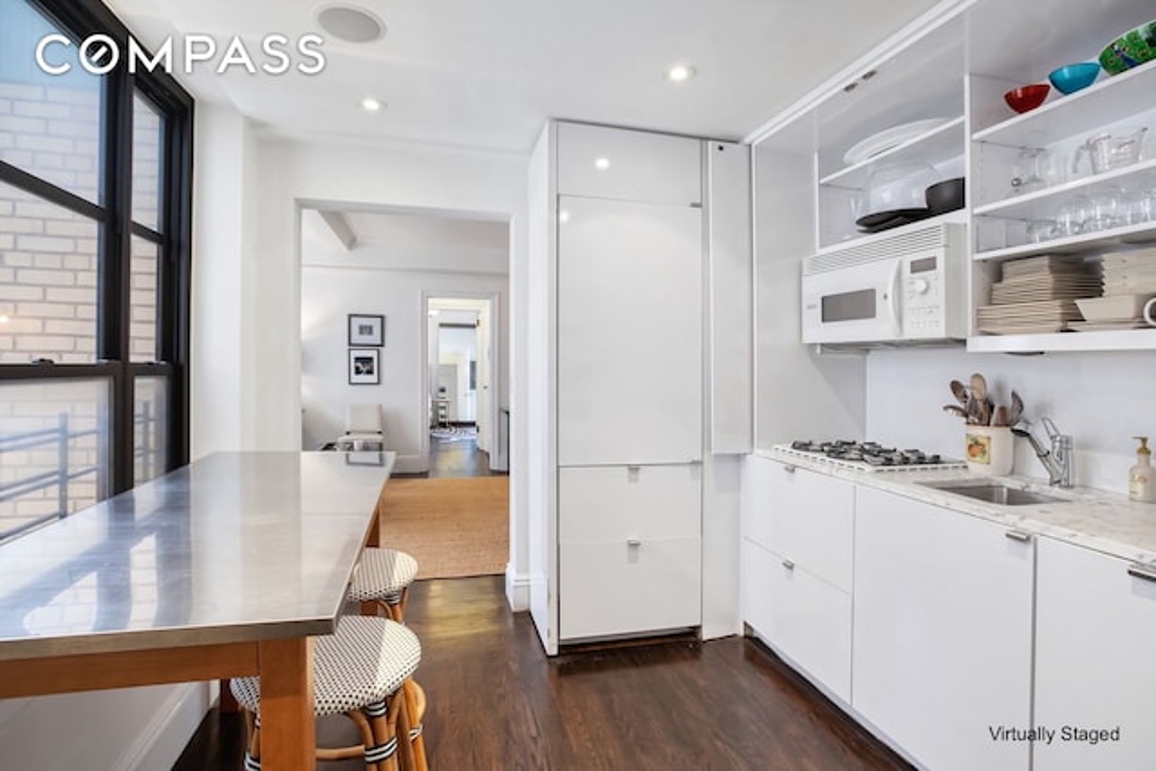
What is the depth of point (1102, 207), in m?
1.634
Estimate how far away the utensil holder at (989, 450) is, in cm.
203.3
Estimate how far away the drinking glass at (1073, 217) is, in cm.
172.2
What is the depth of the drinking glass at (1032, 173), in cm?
187.8
